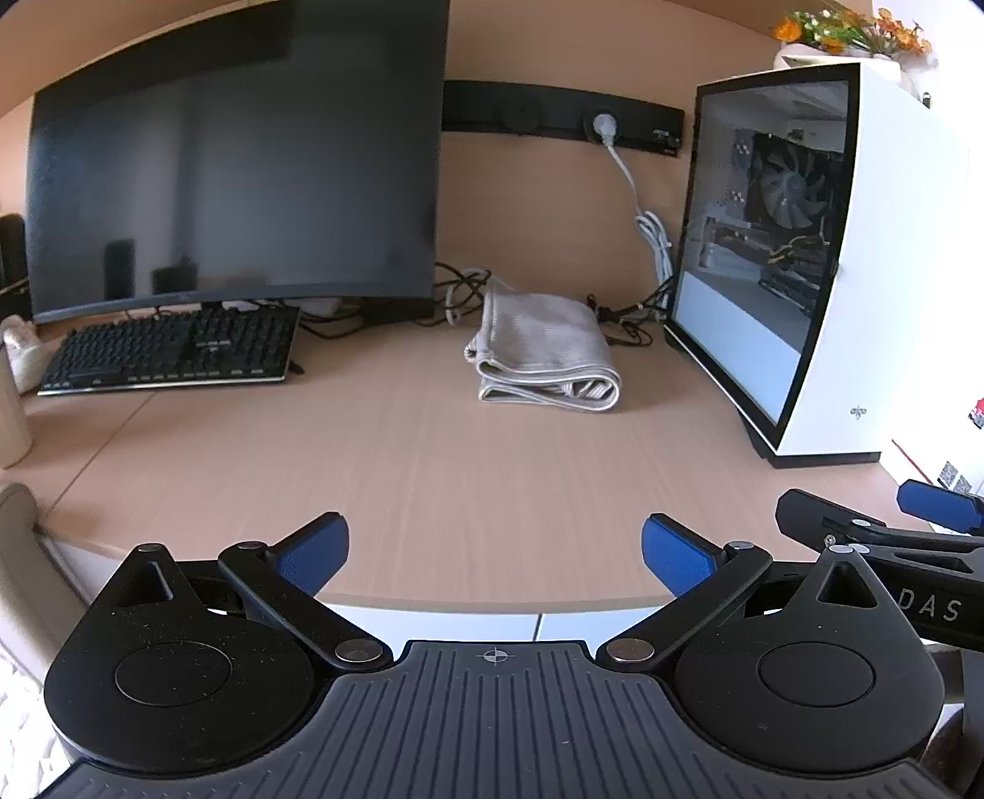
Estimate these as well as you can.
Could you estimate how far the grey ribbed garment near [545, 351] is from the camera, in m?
0.516
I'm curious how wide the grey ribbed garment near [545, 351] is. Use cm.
16.2
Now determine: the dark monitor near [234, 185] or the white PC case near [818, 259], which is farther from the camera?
dark monitor
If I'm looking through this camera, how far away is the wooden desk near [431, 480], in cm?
39.4
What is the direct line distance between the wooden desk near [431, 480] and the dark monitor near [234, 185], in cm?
43.4
